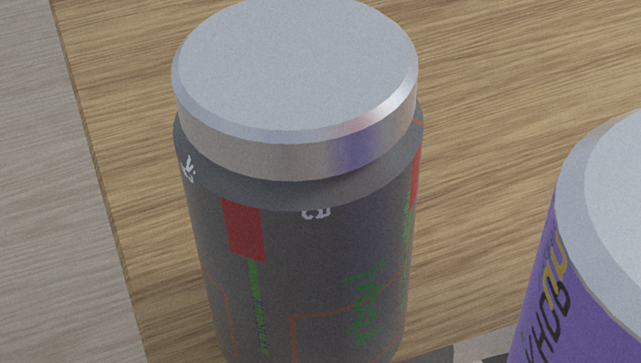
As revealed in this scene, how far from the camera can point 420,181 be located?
0.301m

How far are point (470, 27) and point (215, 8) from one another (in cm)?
13.0

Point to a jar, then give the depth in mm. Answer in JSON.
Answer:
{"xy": [301, 177], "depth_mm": 166}

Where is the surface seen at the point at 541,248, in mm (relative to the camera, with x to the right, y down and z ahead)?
(40, 12, 140)

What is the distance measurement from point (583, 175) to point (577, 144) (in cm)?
1.2

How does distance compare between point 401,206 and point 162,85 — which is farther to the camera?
point 162,85

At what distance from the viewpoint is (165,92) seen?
34.5 centimetres

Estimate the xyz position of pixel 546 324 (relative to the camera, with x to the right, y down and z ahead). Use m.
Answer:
(0.040, 0.025, 0.136)

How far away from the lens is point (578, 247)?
0.122 meters

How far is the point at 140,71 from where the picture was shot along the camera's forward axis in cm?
35.7

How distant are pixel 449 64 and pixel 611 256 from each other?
0.246m

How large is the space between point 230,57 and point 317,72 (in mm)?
21

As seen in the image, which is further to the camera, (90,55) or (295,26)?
(90,55)

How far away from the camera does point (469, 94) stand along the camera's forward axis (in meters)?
0.338

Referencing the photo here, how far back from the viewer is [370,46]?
0.179 metres

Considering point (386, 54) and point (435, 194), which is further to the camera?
point (435, 194)

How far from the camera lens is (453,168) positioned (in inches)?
12.05

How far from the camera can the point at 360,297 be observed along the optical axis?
199 millimetres
